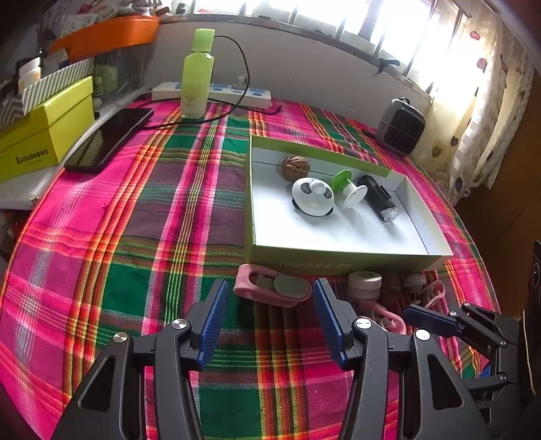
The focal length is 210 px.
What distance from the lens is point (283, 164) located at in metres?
0.217

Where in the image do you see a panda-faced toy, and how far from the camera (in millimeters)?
(312, 196), 196 millimeters

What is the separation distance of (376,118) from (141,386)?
31.67 inches

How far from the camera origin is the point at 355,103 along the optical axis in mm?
540

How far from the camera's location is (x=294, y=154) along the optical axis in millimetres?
231

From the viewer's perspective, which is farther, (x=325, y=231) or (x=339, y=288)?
(x=325, y=231)

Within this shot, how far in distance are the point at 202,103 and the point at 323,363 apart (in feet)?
1.193

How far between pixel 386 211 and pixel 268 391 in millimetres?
221

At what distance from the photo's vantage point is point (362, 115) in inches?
22.48

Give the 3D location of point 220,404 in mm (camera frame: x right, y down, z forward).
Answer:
(-30, 104, 90)

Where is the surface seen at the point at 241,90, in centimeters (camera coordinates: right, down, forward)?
(-6.0, -29.3, 36.3)

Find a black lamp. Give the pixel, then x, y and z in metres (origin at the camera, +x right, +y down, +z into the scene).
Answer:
(379, 197), at (0.133, -0.040, 0.228)

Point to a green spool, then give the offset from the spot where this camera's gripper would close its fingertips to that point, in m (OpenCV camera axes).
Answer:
[341, 185], offset (0.078, -0.084, 0.087)

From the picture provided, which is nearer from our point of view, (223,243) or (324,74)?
(223,243)

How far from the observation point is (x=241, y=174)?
219 mm

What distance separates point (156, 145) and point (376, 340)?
286 millimetres

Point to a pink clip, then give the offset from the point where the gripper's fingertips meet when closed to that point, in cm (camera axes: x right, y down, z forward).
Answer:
(270, 288), offset (0.0, 0.2, -0.3)

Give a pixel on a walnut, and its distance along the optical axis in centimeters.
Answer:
[295,166], 21.2 centimeters

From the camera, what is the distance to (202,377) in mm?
98

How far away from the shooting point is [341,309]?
0.283ft

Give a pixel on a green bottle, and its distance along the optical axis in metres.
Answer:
[197, 74], 0.232 metres

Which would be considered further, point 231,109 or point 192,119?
point 231,109

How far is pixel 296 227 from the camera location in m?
0.188
